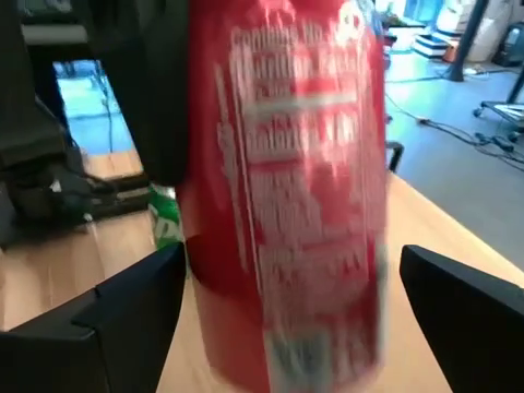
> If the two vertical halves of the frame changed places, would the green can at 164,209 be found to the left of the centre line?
No.
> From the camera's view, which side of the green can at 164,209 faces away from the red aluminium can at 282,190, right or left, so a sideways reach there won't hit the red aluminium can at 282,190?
Left.
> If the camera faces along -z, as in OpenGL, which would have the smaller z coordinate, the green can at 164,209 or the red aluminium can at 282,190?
The green can.
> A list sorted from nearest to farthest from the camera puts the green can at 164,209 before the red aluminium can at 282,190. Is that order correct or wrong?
Wrong.
